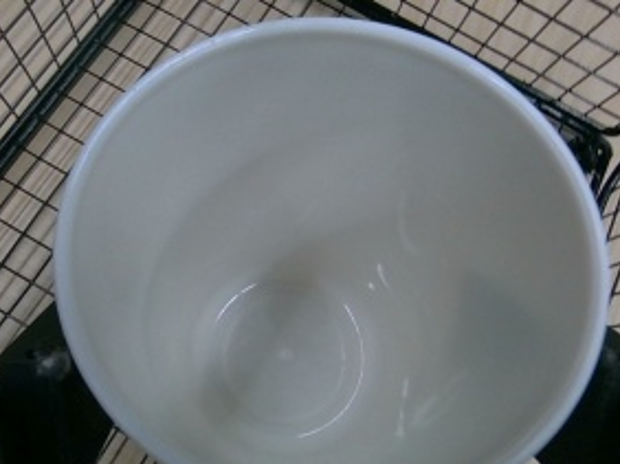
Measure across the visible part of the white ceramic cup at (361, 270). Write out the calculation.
True span ≈ 6.1 cm
Opposite edges: (56, 270), (605, 270)
Span in pixels = 605 - 56 = 549 px
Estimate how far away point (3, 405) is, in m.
0.07
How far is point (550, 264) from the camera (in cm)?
6.0
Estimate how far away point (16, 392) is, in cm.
6.6
